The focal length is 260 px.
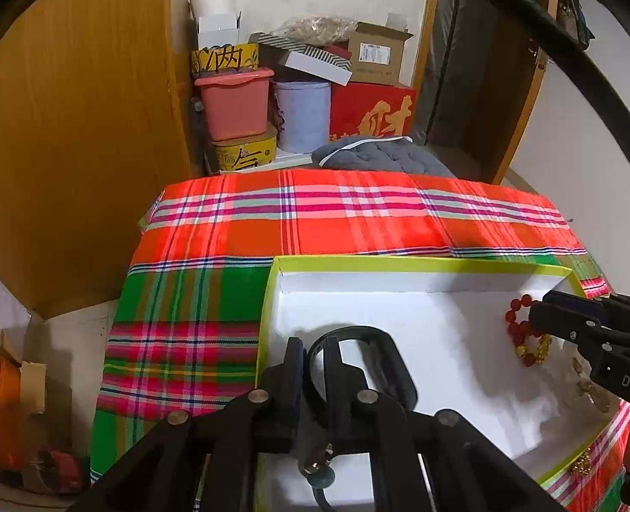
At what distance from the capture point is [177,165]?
1.602 ft

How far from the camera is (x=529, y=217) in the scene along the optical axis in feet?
0.88

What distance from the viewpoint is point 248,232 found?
0.21m

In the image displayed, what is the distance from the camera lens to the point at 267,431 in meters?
0.06

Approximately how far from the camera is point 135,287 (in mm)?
166

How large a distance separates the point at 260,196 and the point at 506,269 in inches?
8.70

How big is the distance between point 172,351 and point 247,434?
4.32 inches

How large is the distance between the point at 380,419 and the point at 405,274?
116 millimetres

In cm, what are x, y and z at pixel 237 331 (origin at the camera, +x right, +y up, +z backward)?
(-4.7, -4.5, -15.1)

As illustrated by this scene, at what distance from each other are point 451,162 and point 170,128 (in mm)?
1688

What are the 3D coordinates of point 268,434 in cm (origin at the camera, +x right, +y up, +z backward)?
(-1.3, -4.8, -5.9)

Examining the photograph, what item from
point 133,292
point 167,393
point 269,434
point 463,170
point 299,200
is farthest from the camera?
point 463,170

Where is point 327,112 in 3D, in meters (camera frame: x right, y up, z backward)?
(0.040, 0.497, -0.813)

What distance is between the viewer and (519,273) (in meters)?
0.17

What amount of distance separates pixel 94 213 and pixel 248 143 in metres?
0.48

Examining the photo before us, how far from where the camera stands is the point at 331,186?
0.25 m

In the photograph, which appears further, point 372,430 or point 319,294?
point 319,294

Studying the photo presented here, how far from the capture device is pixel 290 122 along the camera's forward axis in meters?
0.79

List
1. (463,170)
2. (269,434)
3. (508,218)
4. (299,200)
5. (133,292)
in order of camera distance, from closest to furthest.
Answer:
(269,434) → (133,292) → (299,200) → (508,218) → (463,170)

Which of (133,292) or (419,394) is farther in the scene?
(133,292)

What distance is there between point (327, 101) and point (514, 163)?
1.55m

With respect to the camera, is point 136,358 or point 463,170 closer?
point 136,358

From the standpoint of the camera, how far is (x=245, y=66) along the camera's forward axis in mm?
582
